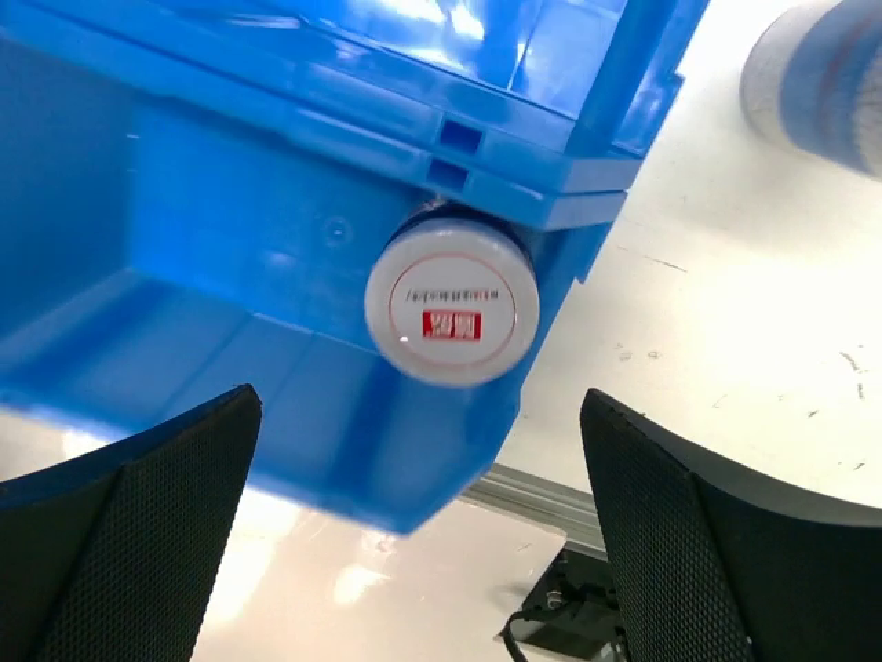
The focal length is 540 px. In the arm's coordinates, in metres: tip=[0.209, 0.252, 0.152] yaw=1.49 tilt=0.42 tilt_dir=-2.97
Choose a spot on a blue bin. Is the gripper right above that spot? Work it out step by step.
Blue bin: at (215, 162)
Spot straight below the gripper: (437, 327)
Error right in the image ≈ -0.121 m
Error up in the image ≈ 0.039 m
Image right, in the arm's axes = (cos(yaw), sin(yaw)) = (cos(1.49), sin(1.49)) = (0.081, 0.997)
Image up, in the arm's axes = (-sin(yaw), cos(yaw)) = (-0.997, 0.081)
Move = error right · image right + error up · image up = -0.121 · (0.081, 0.997) + 0.039 · (-0.997, 0.081) = (-0.049, -0.117) m
New position = tip + move = (0.209, 0.252) + (-0.049, -0.117) = (0.160, 0.135) m
Length of the move = √((-0.049)² + (-0.117)²) = 0.127 m
Lined up (within 0.02 m)? 0.127 ≥ 0.02, so no
